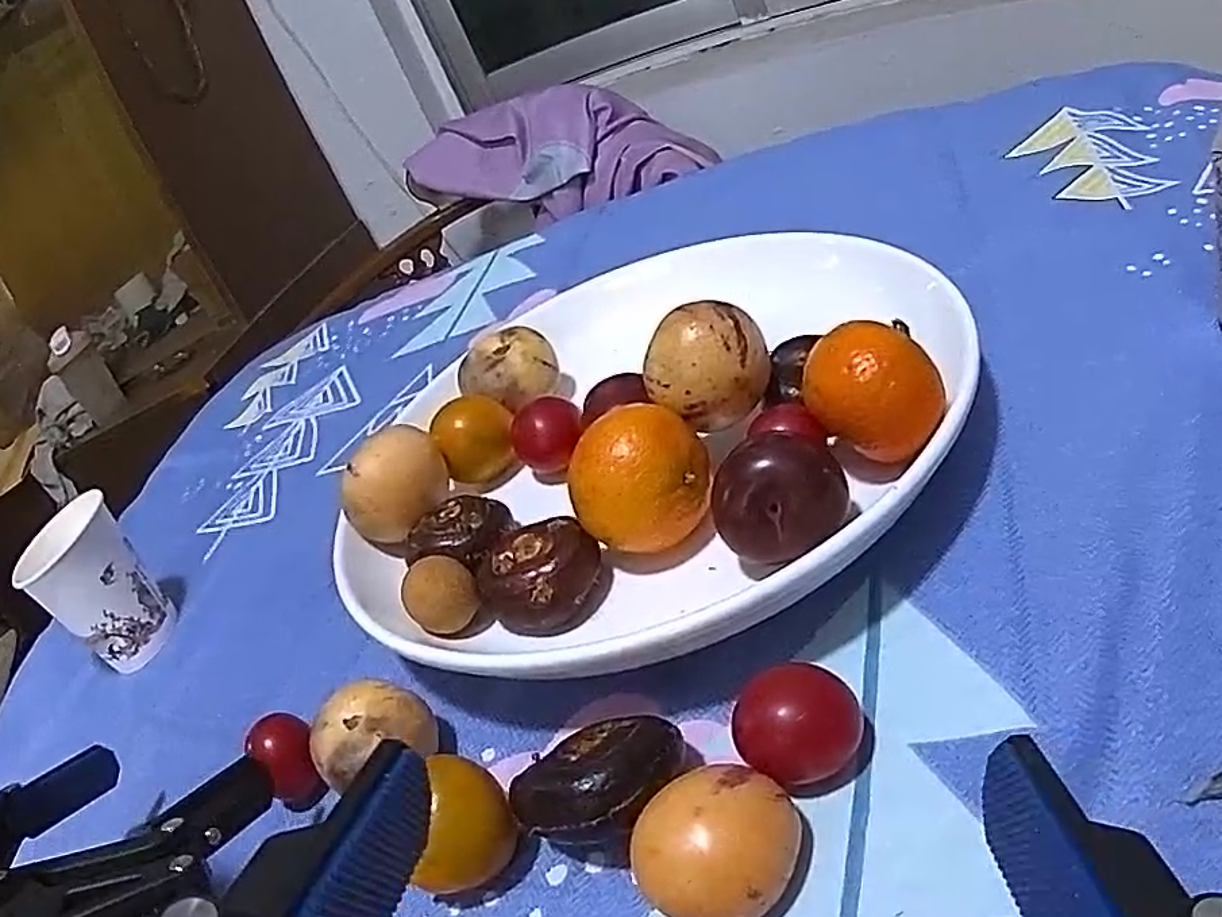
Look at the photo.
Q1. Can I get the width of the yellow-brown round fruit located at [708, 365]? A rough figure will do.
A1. 0.04 m

